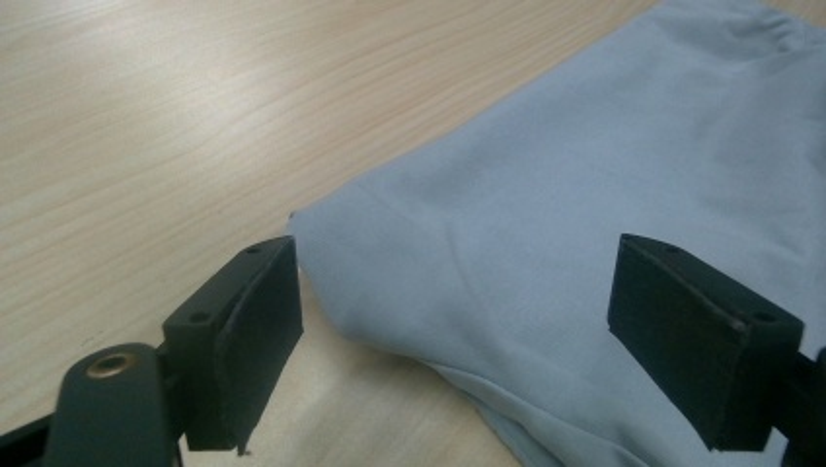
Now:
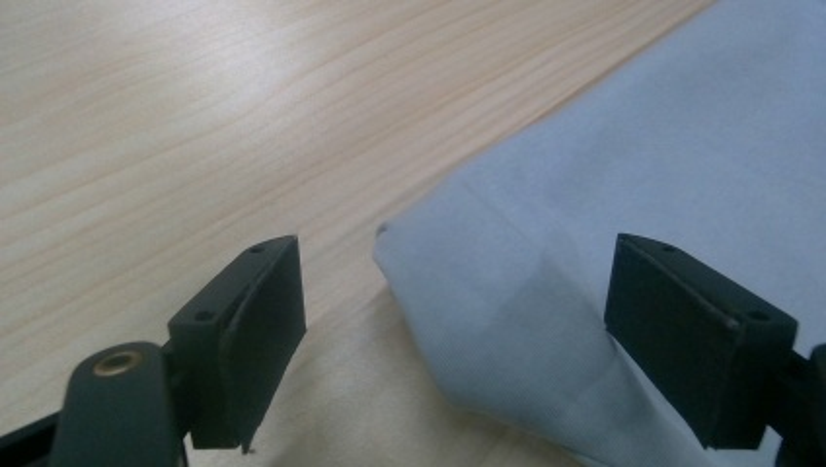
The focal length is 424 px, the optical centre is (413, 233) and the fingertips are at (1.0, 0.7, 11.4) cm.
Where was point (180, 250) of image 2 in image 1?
[143, 249]
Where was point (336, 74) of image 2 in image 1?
[276, 112]
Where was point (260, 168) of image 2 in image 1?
[211, 185]
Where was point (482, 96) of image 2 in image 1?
[394, 124]
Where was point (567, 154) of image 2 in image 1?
[448, 162]
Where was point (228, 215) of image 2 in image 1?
[184, 222]
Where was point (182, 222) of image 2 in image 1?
[146, 229]
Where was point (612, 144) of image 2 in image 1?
[489, 157]
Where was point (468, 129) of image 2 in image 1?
[381, 150]
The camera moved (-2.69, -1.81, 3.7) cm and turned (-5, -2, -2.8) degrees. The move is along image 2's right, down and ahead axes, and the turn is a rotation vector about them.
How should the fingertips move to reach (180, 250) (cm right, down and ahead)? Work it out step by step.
Match in image 1: (143, 249)
Lens distortion: small
Without the rotation = (143, 249) rotated by (5, 2, 2.8) degrees = (163, 199)
Shift in y = 199 - 250 = -51 px
Pixels from centre = 199 - 233 = -34 px
Depth = (focal length * move down - pixels from centre * move ahead) / shift = (424 * (-1.81) - (-34) * 3.7) / (-51) = (-767.44 - (-125.8)) / (-51) = -641.64 / (-51) = 12.6 cm
Right of the camera = (x - centre x) * depth / focal length = (180 - 413) * 12.6 / 424 = -6.9 cm
Down from the camera = (y - centre y) * depth / focal length = (250 - 233) * 12.6 / 424 = 0.5 cm
Offset = (right, down, depth) - fingertips = (-6.9, 0.5, 12.6) - (1.0, 0.7, 11.4) = (-7.9, -0.2, 1.2) cm
If I closed now, would that point be between the fingertips? no
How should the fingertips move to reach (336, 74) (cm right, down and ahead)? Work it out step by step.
Match in image 1: (276, 112)
Lens distortion: small
Without the rotation = (276, 112) rotated by (5, 2, 2.8) degrees = (295, 66)
Shift in x = 295 - 336 = -41 px
Pixels from centre = 295 - 413 = -118 px
Depth = (focal length * move right - pixels from centre * move ahead) / shift = (424 * (-2.69) - (-118) * 3.7) / (-41) = (-1140.56 - (-436.6)) / (-41) = -703.96 / (-41) = 17.2 cm
Right of the camera = (x - centre x) * depth / focal length = (336 - 413) * 17.2 / 424 = -3.1 cm
Down from the camera = (y - centre y) * depth / focal length = (74 - 233) * 17.2 / 424 = -6.4 cm
Offset = (right, down, depth) - fingertips = (-3.1, -6.4, 17.2) - (1.0, 0.7, 11.4) = (-4.1, -7.1, 5.8) cm
If I closed now, would that point be between the fingertips? no
